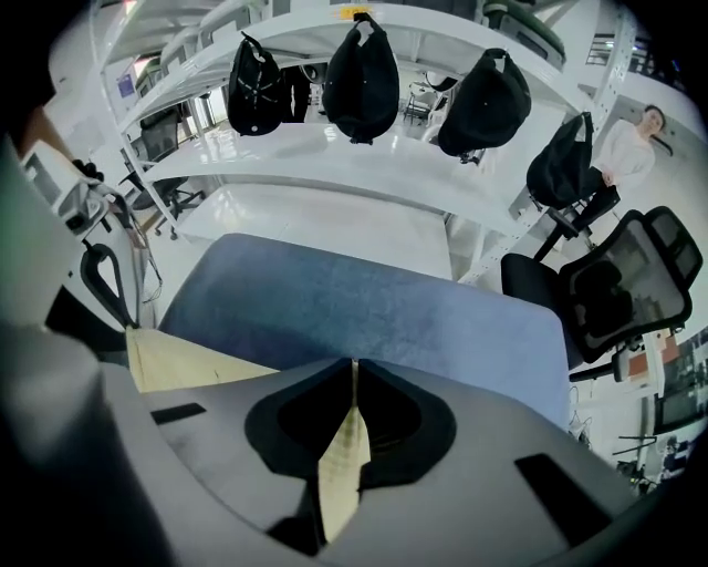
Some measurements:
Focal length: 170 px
What's the camera's distance to the point at column 406, row 254? In cm, please. Round it. Don't use digits. Eighty-seven centimetres
Check: the point at column 264, row 171 nearer than 90 centimetres to camera? True or false? True
What's the distance from my viewpoint to the point at column 340, row 270? In cm, please. Round it. Don't use digits. Twenty-one centimetres
How far is the point at column 264, row 171 to the point at column 293, row 184? In cm, please. Round it. Don't use digits. Eighty-three centimetres
Give me the depth of the point at column 293, row 184. In cm, please. Round it. Don't use digits. One hundred seventeen centimetres
The point at column 414, row 296 — depth? In cm, please. Round it. Don't use digits. Twenty centimetres
Check whether the distance from the camera to the point at column 478, row 370 is below 30 centimetres. True or false? True
How far is the point at column 414, row 296 to the point at column 478, row 370? In cm, please. Round it. Don't use digits. Twelve centimetres
